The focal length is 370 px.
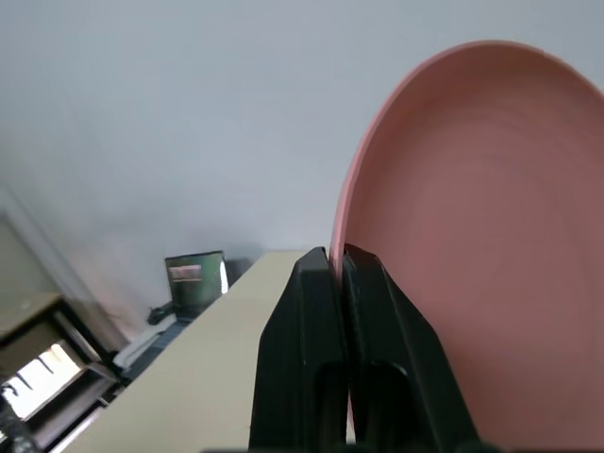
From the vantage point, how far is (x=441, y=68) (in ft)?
0.39

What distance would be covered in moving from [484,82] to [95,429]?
0.80 meters

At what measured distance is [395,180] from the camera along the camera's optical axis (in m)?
0.13

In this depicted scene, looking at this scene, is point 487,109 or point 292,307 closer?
point 292,307

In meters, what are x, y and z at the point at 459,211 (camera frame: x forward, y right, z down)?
(0.139, 0.061, -0.006)

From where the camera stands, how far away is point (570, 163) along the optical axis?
6.35 inches

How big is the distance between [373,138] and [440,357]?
0.06m

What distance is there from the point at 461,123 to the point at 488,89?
17mm

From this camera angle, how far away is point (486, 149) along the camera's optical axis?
149 mm

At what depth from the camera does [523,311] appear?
0.473ft

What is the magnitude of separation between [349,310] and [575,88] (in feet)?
0.48

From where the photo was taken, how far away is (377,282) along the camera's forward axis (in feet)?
0.25

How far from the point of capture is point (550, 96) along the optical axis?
15.1 centimetres

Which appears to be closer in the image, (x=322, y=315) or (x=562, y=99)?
(x=322, y=315)

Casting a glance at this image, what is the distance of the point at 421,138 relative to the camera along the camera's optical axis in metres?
0.13

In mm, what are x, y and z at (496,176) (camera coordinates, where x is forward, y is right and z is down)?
(150, 81, -21)

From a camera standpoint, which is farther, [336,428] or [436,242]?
[436,242]

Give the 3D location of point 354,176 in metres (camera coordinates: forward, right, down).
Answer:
(0.094, 0.014, -0.013)

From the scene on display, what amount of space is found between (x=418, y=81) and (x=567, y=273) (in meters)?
0.11

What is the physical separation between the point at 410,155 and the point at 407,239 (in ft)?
0.10

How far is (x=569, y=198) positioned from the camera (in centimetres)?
16.2
